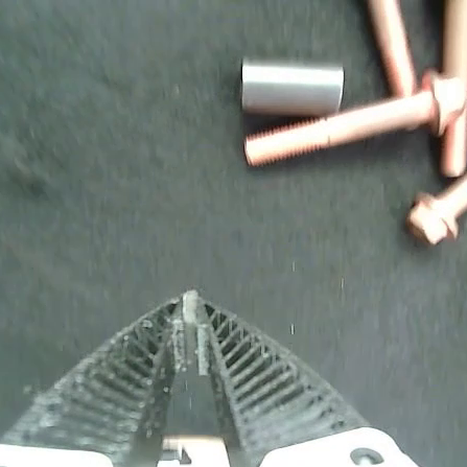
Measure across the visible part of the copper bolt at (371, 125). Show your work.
Actual size: about 6.9 cm
Endpoints: (268, 162), (465, 92)
Size in pixels = sqrt((465 - 268)^2 + (162 - 92)^2) = 209 px
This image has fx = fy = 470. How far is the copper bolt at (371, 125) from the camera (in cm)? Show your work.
Distance = focal length * actual size / size in pixels = 470 * 6.9 / 209 = 15.5 cm
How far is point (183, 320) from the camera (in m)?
0.122
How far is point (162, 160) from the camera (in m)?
0.172
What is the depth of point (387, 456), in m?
0.077
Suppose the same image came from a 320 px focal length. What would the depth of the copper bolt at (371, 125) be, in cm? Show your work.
Distance = focal length * actual size / size in pixels = 320 * 6.9 / 209 = 10.6 cm
